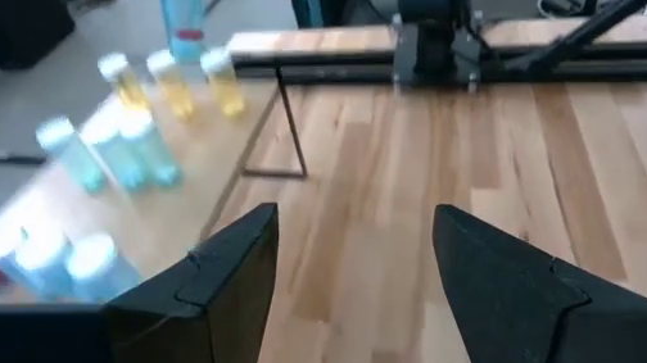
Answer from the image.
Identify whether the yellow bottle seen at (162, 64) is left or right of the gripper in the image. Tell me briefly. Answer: The yellow bottle seen at (162, 64)? left.
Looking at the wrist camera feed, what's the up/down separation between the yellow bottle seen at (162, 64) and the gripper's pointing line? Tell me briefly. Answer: A correction of 2 mm up.
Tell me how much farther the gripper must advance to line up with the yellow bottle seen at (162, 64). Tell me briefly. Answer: Close to 281 mm.
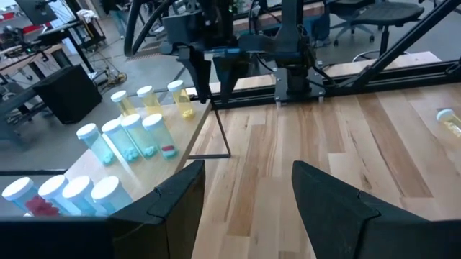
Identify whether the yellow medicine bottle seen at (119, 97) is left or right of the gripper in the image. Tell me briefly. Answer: The yellow medicine bottle seen at (119, 97)? left.
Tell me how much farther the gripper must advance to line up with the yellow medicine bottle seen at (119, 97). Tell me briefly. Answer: Close to 286 mm.
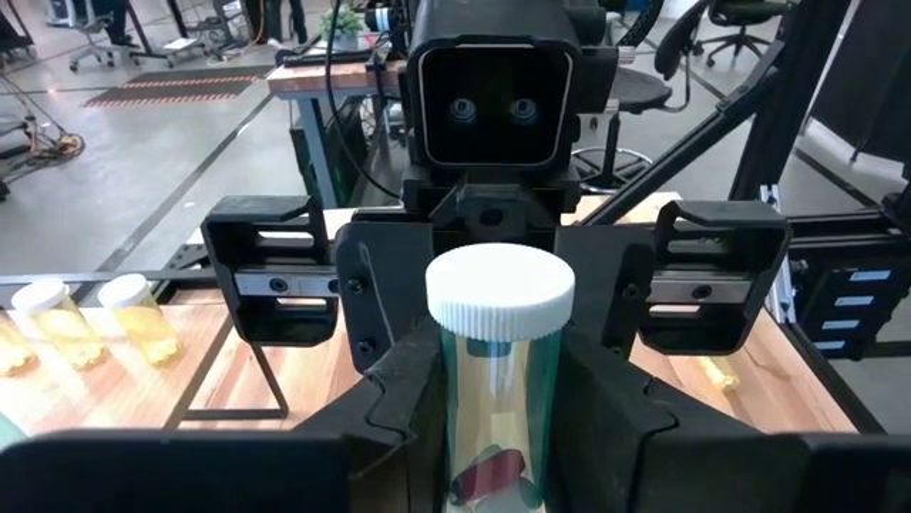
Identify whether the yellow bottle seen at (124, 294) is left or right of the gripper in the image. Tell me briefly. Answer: The yellow bottle seen at (124, 294)? left.
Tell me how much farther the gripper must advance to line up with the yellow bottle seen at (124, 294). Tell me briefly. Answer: Close to 161 mm.
